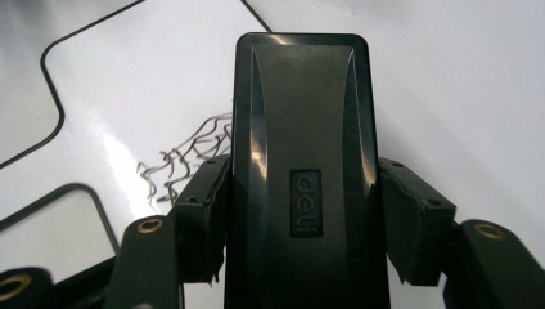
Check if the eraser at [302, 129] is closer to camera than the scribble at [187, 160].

yep

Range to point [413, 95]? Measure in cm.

18.7 cm

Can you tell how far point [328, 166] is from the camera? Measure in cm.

7.9 cm

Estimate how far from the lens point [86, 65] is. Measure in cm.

21.3 cm

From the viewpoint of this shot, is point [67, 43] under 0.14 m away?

nope

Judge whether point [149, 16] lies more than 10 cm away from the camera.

yep

